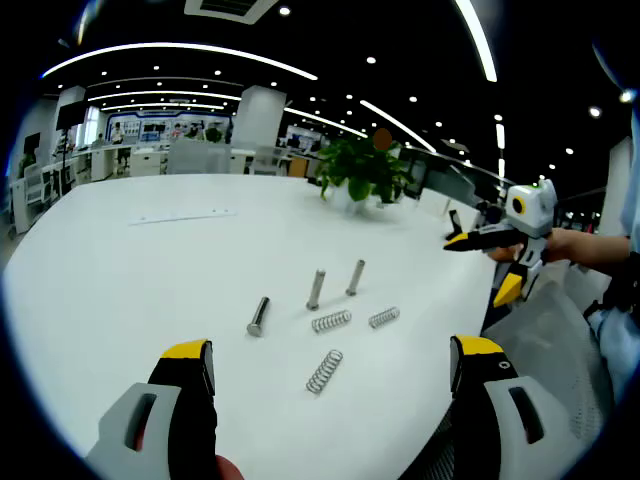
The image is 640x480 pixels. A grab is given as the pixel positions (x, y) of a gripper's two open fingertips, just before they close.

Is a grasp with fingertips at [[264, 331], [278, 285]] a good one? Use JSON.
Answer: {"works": false, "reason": "finger_hits_object"}

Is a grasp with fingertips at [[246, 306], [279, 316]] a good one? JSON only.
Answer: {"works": true}

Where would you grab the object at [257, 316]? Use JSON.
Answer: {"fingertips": [[248, 312], [273, 319]]}

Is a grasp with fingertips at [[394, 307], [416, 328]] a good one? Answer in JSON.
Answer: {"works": false, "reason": "slips"}

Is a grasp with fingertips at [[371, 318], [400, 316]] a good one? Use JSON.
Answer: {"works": false, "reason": "finger_hits_object"}

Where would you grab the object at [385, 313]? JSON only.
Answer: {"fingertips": [[376, 311], [391, 326]]}

